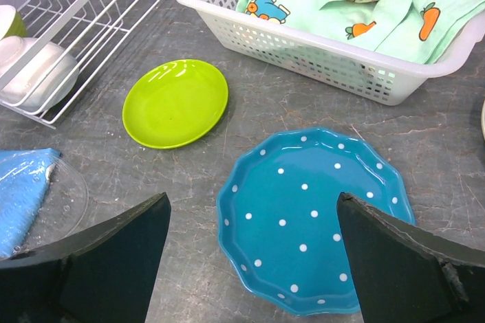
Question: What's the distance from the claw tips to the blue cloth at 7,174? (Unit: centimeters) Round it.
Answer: 41 centimeters.

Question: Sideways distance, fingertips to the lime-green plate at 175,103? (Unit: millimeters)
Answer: Left: 112 millimeters.

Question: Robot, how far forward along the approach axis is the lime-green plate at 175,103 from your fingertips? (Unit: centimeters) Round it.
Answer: 25 centimeters.

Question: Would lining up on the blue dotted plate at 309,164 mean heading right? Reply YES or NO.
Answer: YES.

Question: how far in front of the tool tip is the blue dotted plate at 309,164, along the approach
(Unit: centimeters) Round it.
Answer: 13 centimeters.

